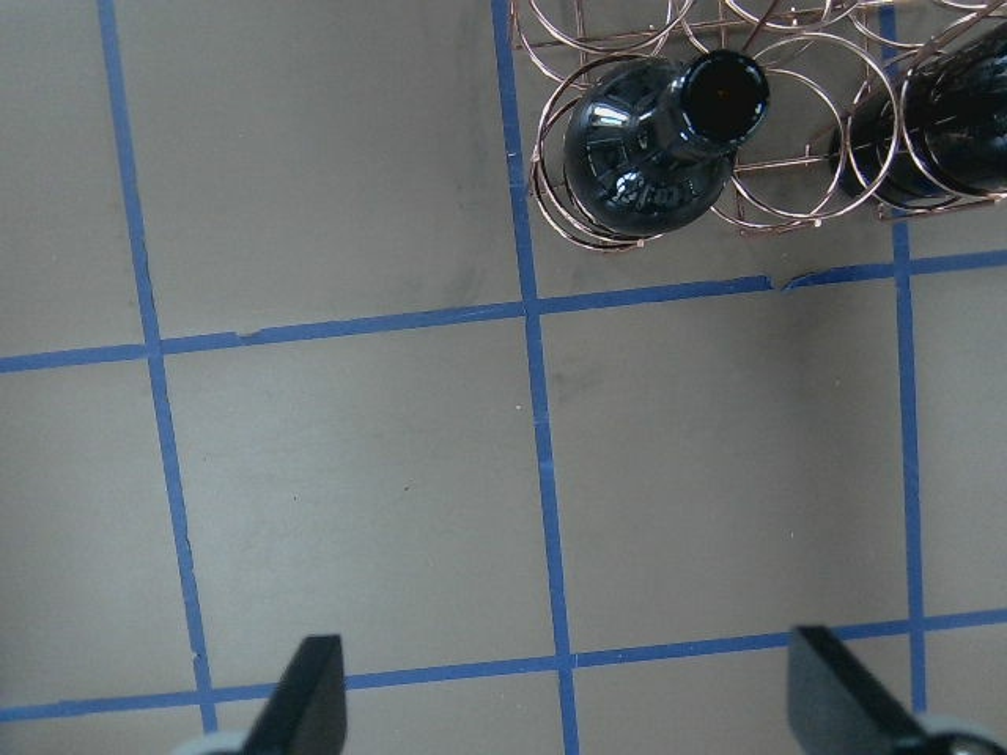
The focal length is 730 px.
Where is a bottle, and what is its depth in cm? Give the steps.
Location: (655, 176)
Edge pixels: (585, 91), (729, 172)
Apparent size = sqrt((729 - 585)^2 + (172 - 91)^2) = 165 px
Actual size: about 6.8 cm
Depth = focal length * actual size / apparent size = 730 * 6.8 / 165 = 30.1 cm
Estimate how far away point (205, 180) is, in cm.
45.6
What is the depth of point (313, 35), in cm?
44.6
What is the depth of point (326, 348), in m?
0.47
